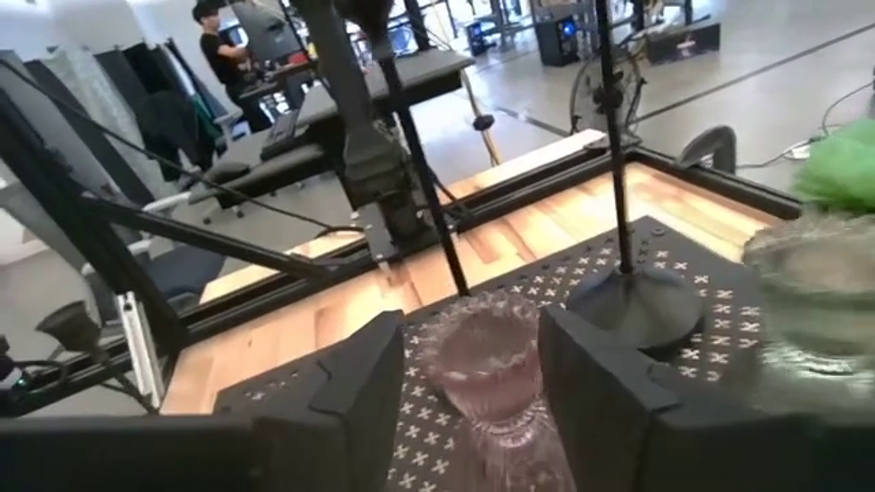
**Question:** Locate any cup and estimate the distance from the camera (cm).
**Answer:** (481, 368), 12.9 cm

